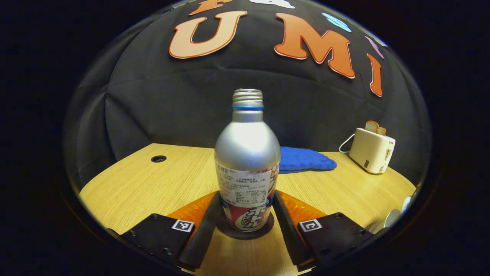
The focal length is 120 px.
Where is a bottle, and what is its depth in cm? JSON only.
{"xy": [247, 148], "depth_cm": 8.2}
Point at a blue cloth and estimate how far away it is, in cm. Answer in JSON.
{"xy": [300, 159], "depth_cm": 28.3}
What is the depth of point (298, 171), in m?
0.276
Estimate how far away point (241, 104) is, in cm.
8.5
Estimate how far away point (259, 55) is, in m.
0.247
